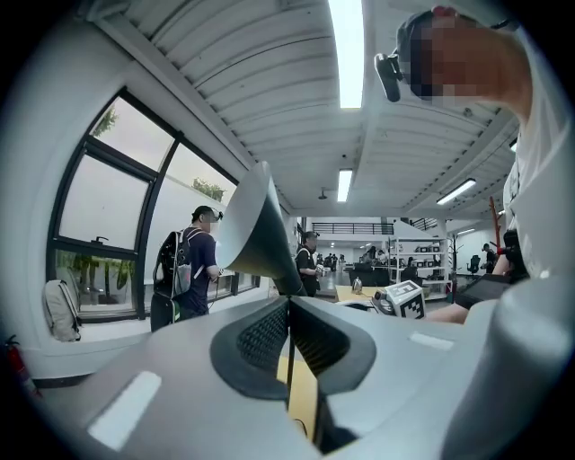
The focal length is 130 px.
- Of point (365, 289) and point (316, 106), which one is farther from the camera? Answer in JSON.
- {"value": "point (365, 289)"}
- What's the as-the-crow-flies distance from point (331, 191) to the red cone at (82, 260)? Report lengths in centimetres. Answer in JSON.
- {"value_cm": null}
